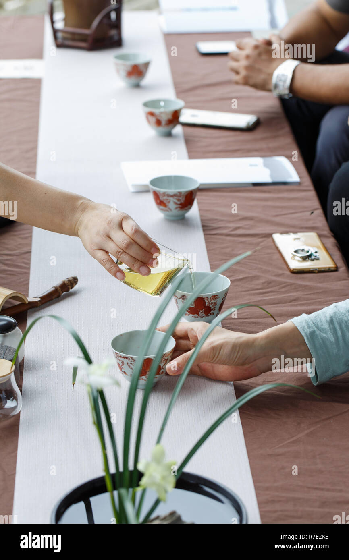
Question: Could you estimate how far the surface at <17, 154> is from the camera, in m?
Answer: 1.52 metres.

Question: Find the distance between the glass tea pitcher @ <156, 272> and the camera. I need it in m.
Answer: 1.11 metres.

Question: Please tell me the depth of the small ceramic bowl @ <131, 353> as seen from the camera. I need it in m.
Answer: 1.03 metres.

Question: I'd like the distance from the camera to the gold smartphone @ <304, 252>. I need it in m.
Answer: 1.25 metres.

